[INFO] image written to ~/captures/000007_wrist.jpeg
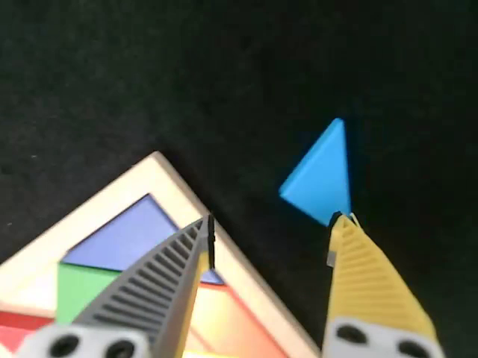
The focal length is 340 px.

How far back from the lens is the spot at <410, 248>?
Approx. 5.4 inches.
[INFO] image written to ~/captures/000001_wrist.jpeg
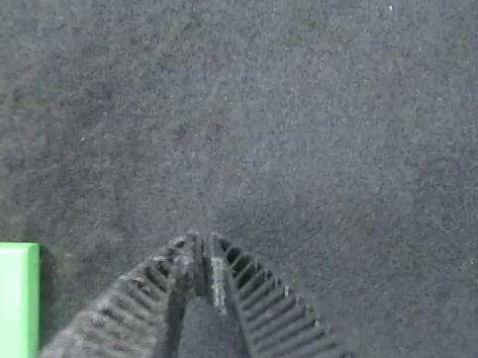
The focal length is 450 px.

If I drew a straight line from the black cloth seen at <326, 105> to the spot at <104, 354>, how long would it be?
Approx. 3.6 inches.
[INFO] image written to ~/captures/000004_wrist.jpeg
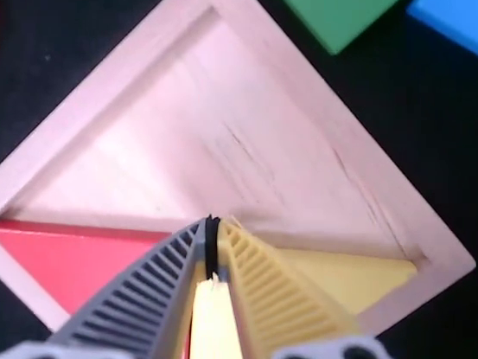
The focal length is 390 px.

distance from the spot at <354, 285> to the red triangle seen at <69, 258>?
Approx. 4.0 inches.
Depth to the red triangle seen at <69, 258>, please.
Approx. 5.6 inches.
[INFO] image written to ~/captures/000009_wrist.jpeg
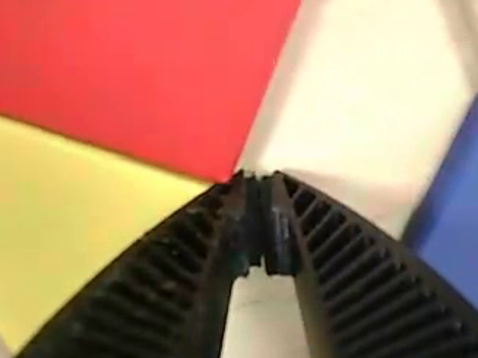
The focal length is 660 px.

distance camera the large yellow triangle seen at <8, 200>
Approx. 5.0 inches.
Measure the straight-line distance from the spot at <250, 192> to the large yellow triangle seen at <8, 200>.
Approx. 1.7 inches.
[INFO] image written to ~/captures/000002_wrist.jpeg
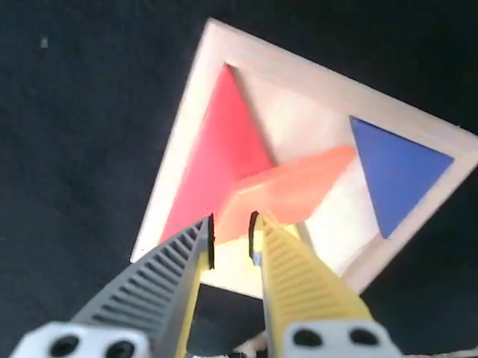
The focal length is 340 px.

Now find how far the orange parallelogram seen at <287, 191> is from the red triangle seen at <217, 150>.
Approx. 1.4 inches.
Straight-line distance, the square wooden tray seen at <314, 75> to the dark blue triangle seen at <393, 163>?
Approx. 2.1 inches.
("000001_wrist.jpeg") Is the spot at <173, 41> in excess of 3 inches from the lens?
Yes.
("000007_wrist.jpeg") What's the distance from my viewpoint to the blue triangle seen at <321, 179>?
Approx. 4.9 inches.
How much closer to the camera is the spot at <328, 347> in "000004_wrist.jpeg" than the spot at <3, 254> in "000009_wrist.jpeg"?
2.2 inches.
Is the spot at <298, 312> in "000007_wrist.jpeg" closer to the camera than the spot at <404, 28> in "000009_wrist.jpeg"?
No.
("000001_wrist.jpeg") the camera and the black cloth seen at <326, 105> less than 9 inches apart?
Yes.
